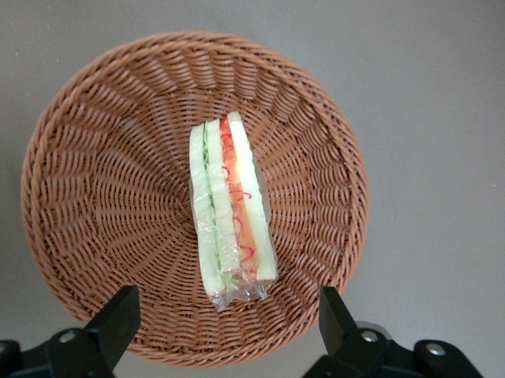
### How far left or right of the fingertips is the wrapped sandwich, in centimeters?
Left: 0.6cm

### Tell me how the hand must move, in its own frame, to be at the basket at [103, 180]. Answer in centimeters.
Left: 13.3cm, up: 4.2cm, forward: 14.1cm

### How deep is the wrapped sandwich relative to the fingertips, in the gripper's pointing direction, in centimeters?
About 5.4cm

